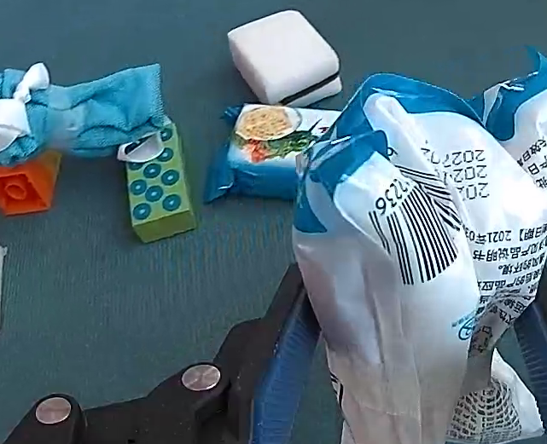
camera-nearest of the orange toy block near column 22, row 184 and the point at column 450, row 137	The point at column 450, row 137.
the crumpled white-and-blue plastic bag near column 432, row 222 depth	3.6 inches.
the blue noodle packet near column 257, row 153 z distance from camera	9.7 inches.
